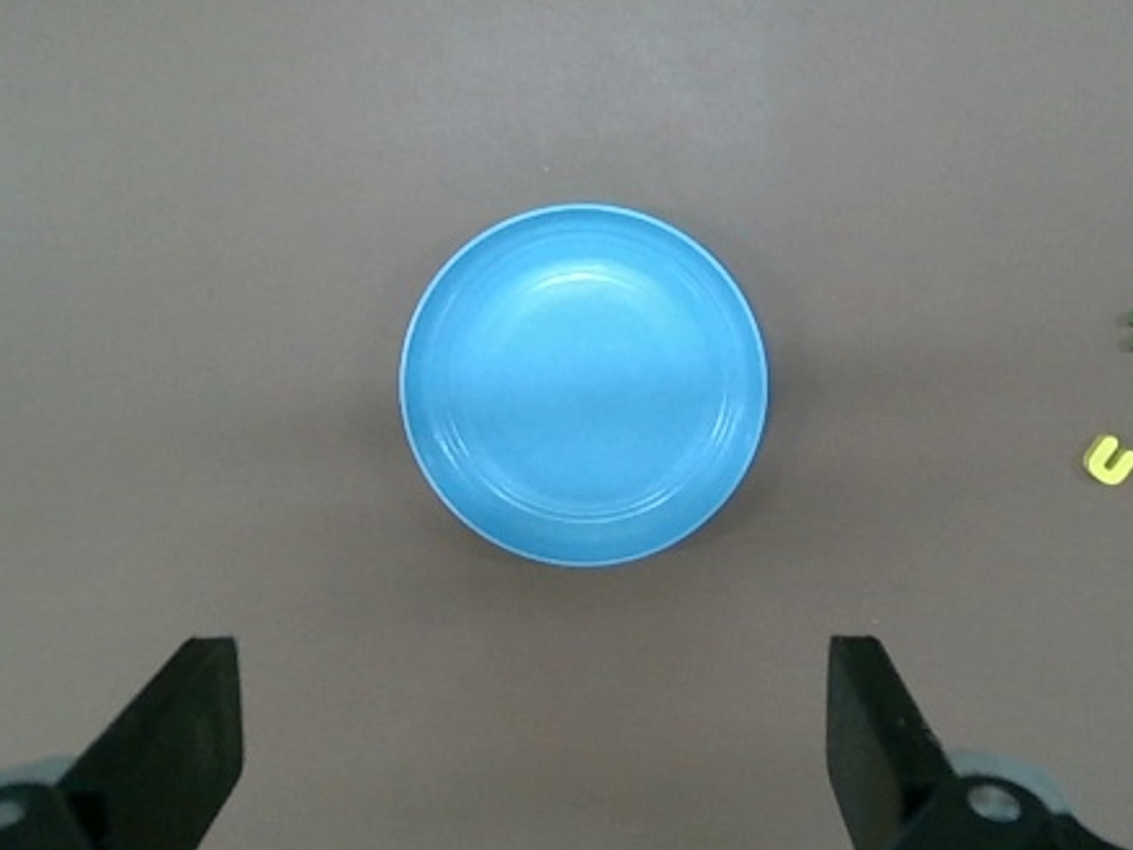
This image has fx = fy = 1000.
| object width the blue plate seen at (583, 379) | 198 mm |
